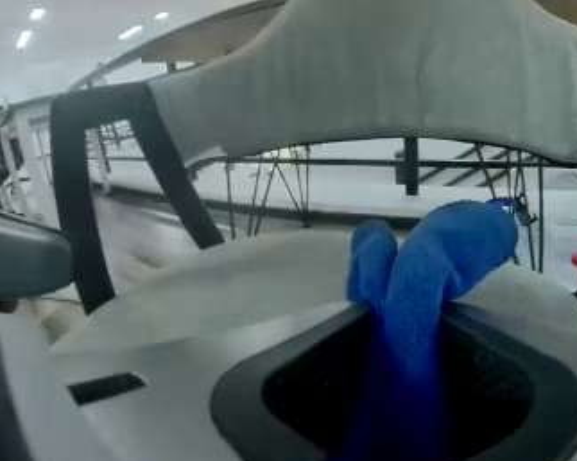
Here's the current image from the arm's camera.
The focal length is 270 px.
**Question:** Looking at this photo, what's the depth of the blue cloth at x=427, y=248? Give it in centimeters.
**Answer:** Close to 9.7 cm.

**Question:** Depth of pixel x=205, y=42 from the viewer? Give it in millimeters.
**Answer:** About 523 mm from the camera.

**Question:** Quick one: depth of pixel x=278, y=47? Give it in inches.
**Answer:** Roughly 12.4 in from the viewpoint.

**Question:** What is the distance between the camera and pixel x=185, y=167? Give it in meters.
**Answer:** Estimated at 0.344 m.

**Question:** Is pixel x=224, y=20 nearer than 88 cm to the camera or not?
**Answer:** Yes.

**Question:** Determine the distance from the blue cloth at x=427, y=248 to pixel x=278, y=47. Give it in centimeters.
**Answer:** Best guess: 33.5 cm.

